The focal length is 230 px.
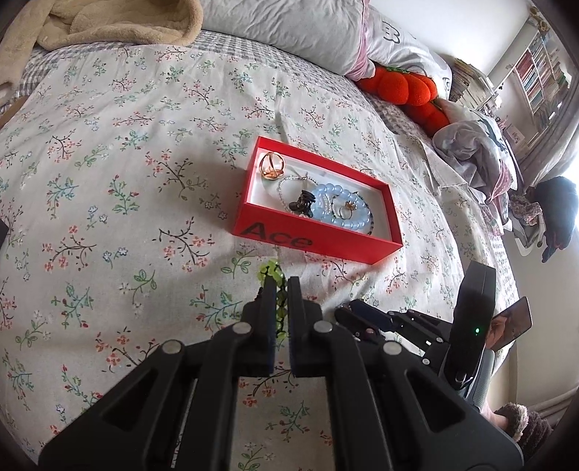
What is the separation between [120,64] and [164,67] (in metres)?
0.101

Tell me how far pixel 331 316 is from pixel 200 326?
127 mm

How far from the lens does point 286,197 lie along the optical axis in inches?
8.96

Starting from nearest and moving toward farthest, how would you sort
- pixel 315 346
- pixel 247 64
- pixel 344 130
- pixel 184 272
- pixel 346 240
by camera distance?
pixel 315 346
pixel 184 272
pixel 346 240
pixel 247 64
pixel 344 130

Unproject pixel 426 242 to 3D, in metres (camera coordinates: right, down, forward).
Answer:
(0.257, 0.015, 0.370)

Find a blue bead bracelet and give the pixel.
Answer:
[335, 212]

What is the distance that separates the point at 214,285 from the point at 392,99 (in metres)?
0.858

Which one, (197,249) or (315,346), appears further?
(197,249)

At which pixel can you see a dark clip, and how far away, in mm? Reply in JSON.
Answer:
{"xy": [303, 202], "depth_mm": 209}

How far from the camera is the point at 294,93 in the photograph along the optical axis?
383mm

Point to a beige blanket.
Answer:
(99, 21)

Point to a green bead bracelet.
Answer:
(270, 271)

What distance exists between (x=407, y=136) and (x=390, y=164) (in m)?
0.185

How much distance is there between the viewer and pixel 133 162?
0.198 m

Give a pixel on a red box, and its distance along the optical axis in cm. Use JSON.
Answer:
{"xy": [309, 248], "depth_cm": 24.1}

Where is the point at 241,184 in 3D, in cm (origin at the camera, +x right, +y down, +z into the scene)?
(-5.6, -5.9, 25.5)

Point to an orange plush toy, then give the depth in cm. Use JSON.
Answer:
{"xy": [404, 85], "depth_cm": 61.6}

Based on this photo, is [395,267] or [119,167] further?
[395,267]

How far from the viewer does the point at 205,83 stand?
315mm

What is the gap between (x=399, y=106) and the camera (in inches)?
28.36

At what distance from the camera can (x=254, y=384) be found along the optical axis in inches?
6.08

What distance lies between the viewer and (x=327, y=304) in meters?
0.218

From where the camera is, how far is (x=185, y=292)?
0.172 meters
